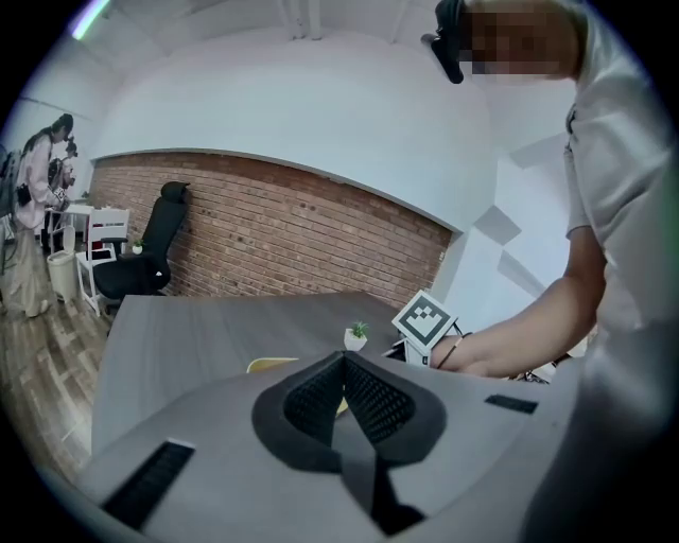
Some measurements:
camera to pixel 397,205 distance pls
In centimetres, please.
105.1 centimetres

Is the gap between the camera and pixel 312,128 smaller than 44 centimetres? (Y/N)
N

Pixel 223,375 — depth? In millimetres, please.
221 millimetres

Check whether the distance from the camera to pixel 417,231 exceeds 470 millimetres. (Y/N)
Y

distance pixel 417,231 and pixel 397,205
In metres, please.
0.247 metres

